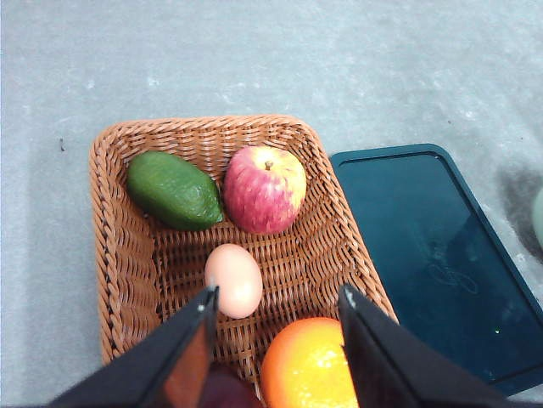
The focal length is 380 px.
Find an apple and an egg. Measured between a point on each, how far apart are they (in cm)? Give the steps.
Apple: at (265, 188), depth ≈ 30.1 cm
Egg: at (234, 280), depth ≈ 28.7 cm
Difference in the image plane ≈ 7.3 cm
Depth difference = 30.1 − 28.7 = 1.4 cm
Straight-line distance = √(difference in the image plane² + depth difference²) = √(7.3² + 1.4²) = 7.4 cm
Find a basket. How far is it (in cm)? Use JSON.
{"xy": [114, 255], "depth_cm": 26.5}
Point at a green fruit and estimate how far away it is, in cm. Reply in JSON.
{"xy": [174, 191], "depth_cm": 30.3}
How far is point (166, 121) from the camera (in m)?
0.34
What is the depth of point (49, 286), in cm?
30.6
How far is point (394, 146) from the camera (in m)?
0.47
